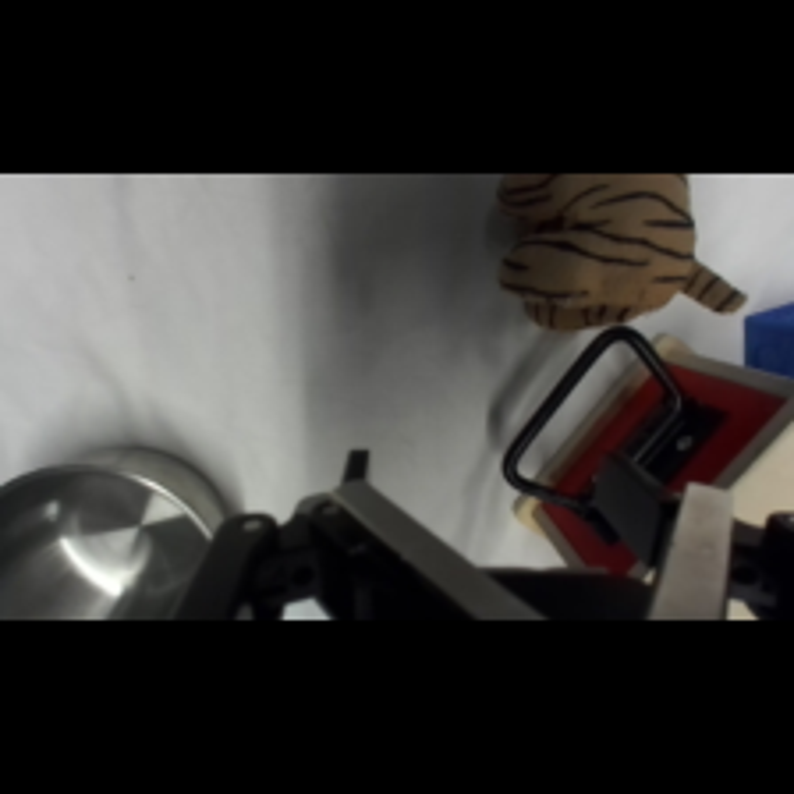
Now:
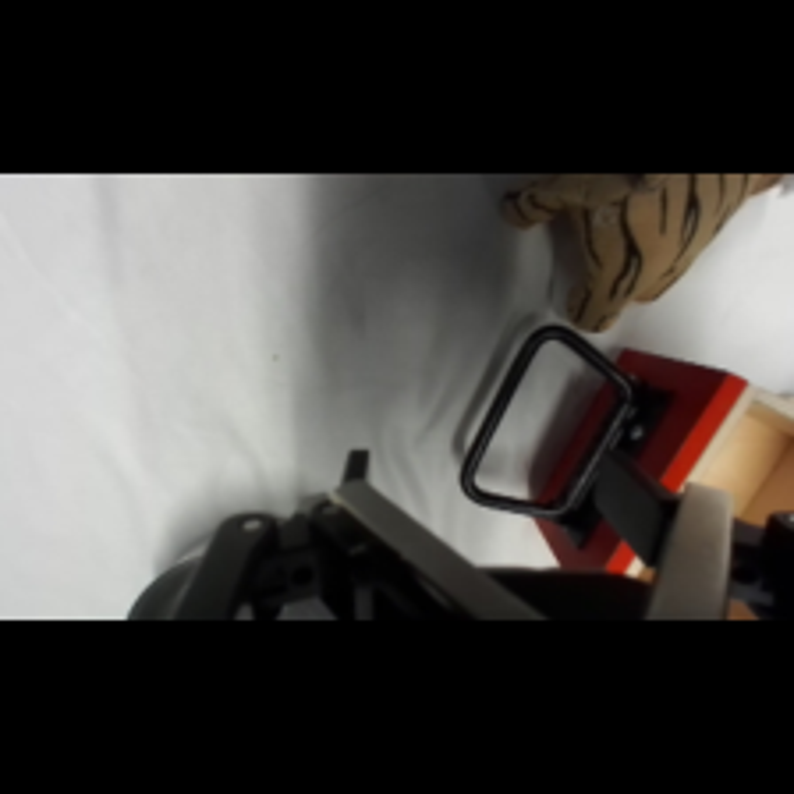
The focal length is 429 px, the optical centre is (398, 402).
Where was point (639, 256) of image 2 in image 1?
moved
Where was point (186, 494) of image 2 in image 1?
[46, 420]
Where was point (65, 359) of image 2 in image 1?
out of view
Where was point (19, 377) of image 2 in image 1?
out of view
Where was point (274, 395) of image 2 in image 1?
[132, 318]
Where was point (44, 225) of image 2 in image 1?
out of view
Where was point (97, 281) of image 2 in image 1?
out of view
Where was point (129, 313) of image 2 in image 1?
out of view
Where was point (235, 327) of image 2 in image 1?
[85, 244]
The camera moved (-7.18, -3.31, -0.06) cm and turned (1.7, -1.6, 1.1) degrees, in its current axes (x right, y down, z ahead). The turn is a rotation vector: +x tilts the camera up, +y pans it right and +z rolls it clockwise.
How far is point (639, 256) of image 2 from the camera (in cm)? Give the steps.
In image 1: it moved, so can't triangulate
Depth by eye ≈ 19.3 cm
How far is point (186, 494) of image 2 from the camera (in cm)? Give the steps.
In image 1: (46, 420)
Lens distortion: small
With the camera's turn undone = (46, 420) rotated by (-1.7, 1.6, -1.1) degrees = (65, 439)
Parallax in x = 65 - 186 = -121 px
Pixels from centre = 65 - 398 = -333 px
Depth = (focal length × move right - pixels from centre × move ahead) / parallax = (429 × (-7.18) - (-333) × (-0.06)) / (-121) = (-3080.22 - 19.98) / (-121) = -3100.2 / (-121) = 25.6 cm
